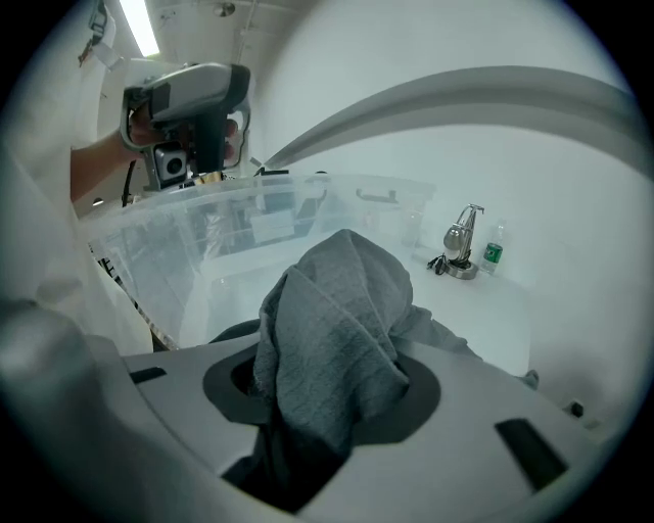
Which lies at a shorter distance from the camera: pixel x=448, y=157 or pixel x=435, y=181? pixel x=448, y=157
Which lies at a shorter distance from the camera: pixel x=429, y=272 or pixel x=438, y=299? pixel x=438, y=299
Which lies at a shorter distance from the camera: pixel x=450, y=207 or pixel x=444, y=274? pixel x=444, y=274
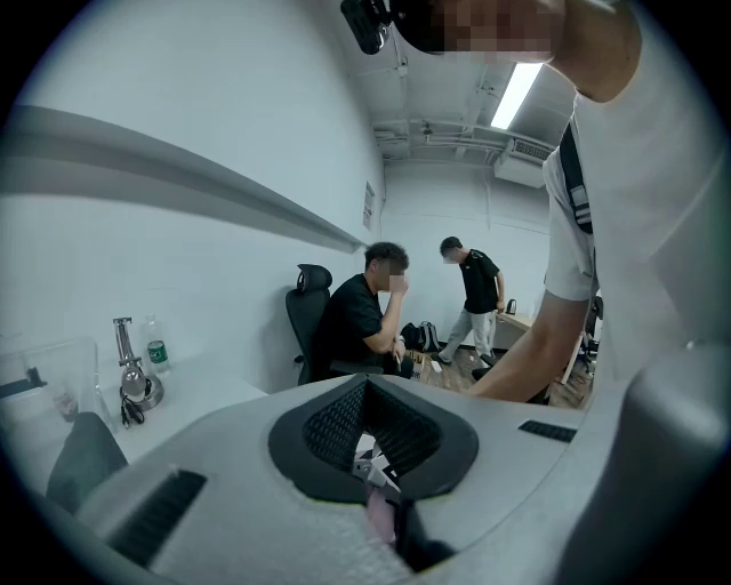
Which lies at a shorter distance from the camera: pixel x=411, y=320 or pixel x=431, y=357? pixel x=431, y=357
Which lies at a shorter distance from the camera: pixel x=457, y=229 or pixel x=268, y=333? pixel x=268, y=333
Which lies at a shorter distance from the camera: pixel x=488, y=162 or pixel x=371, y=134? pixel x=371, y=134
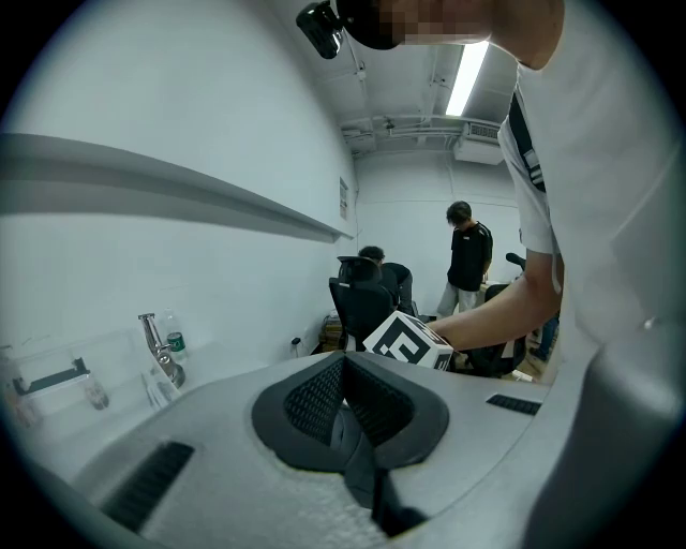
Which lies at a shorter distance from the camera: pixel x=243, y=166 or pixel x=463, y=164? pixel x=243, y=166
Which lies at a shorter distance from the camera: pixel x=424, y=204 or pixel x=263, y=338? pixel x=263, y=338
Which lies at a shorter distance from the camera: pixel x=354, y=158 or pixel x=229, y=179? pixel x=229, y=179
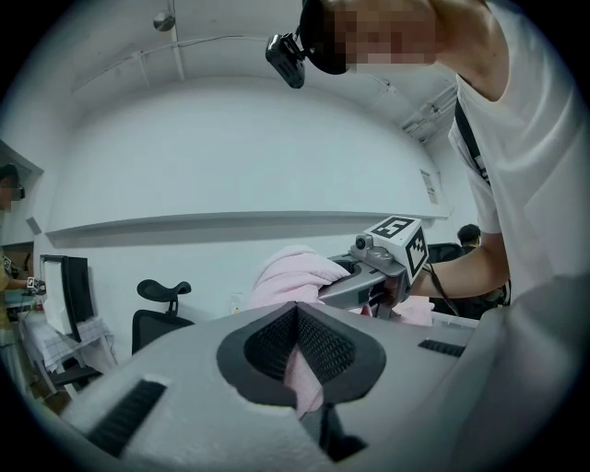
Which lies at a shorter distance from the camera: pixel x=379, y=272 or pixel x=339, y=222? pixel x=379, y=272
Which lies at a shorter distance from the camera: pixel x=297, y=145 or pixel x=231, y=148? pixel x=231, y=148
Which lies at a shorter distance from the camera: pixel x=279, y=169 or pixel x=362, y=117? pixel x=279, y=169
